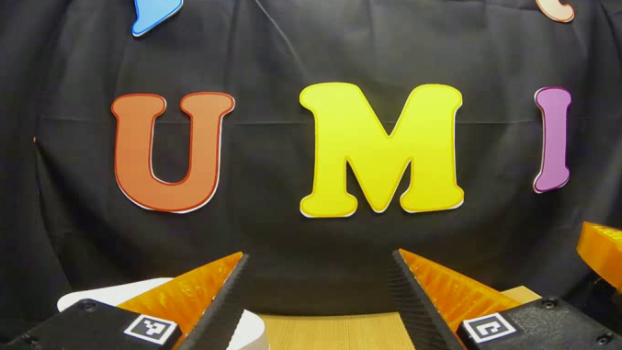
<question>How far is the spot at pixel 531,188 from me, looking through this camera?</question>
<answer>The spot at pixel 531,188 sits about 549 mm away.</answer>
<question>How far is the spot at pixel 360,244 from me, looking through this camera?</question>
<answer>The spot at pixel 360,244 sits about 581 mm away.</answer>
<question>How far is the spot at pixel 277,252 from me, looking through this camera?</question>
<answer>The spot at pixel 277,252 sits about 586 mm away.</answer>
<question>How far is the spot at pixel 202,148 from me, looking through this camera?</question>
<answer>The spot at pixel 202,148 sits about 585 mm away.</answer>
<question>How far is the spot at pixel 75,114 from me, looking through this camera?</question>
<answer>The spot at pixel 75,114 sits about 565 mm away.</answer>
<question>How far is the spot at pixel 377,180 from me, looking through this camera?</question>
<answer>The spot at pixel 377,180 sits about 570 mm away.</answer>
